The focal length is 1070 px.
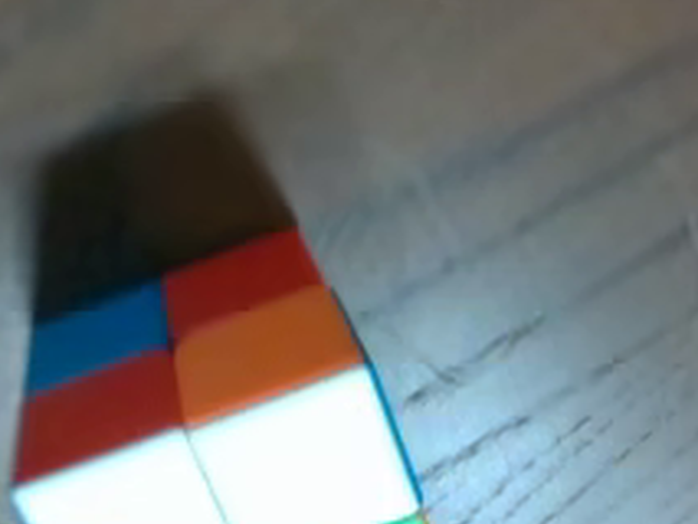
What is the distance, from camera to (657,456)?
21.0cm

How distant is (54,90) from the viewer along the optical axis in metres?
0.163

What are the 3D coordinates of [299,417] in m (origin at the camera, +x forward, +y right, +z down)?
(0.134, -0.007, 0.019)

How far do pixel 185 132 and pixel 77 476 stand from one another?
6.2 centimetres

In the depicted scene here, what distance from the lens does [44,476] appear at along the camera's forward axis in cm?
13.1

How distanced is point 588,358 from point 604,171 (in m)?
0.034

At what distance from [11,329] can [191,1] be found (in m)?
0.063

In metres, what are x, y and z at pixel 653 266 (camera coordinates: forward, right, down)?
(0.195, 0.050, 0.001)

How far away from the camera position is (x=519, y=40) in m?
0.176

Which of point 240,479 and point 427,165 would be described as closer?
point 240,479

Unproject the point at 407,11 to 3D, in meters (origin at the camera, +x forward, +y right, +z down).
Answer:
(0.170, 0.008, -0.039)

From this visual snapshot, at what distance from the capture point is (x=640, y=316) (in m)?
0.198

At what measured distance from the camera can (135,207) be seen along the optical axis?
0.173 m

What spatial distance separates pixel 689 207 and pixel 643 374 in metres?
0.031

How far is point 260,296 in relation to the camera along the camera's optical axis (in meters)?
0.160

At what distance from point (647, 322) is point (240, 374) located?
3.47 inches

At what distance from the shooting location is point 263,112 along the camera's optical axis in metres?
0.171

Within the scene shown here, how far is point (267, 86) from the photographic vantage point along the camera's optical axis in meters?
0.170

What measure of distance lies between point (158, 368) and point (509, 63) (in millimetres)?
75
